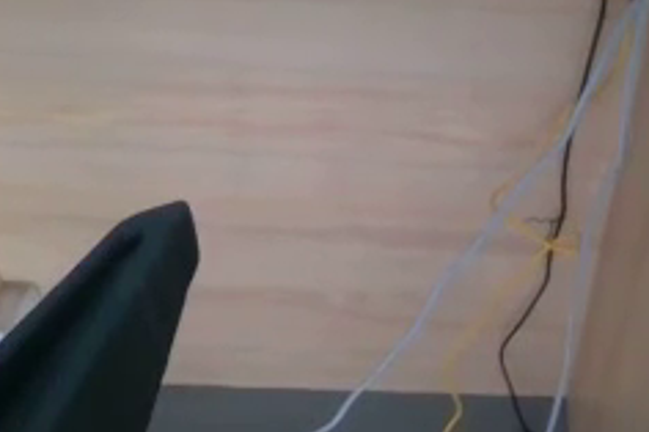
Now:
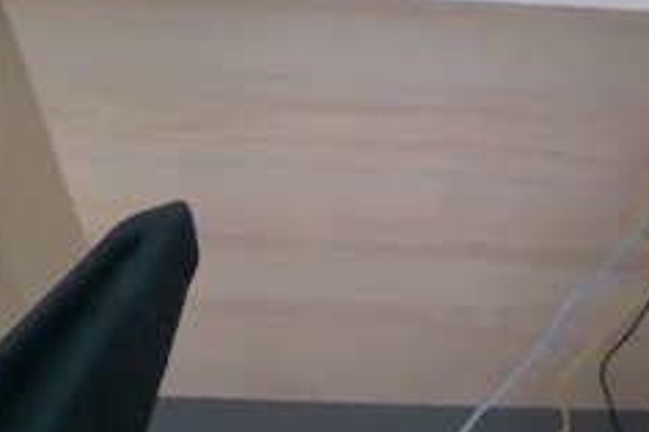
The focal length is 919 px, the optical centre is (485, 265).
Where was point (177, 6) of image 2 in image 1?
out of view
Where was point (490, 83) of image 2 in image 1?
[356, 65]
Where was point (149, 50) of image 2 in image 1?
[14, 31]
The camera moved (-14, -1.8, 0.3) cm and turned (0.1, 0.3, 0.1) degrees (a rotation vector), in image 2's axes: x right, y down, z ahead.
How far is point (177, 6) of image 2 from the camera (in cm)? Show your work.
Match in image 1: out of view, so can't triangulate
Depth ≈ 86.0 cm
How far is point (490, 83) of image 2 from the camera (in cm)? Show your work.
Match in image 1: (356, 65)
Lens distortion: small
Corrected for the turn = (356, 65) rotated by (-0.1, -0.3, -0.1) degrees = (351, 67)
Shift in x = 351 − 490 = -139 px
Pixels from centre = 351 − 485 = -134 px
Depth = (focal length × move right − pixels from centre × move ahead) ÷ shift = (919 × (-14) − (-134) × 0.3) ÷ (-139) = (-12866 − (-40.2)) ÷ (-139) = -12825.8 ÷ (-139) = 92.3 cm
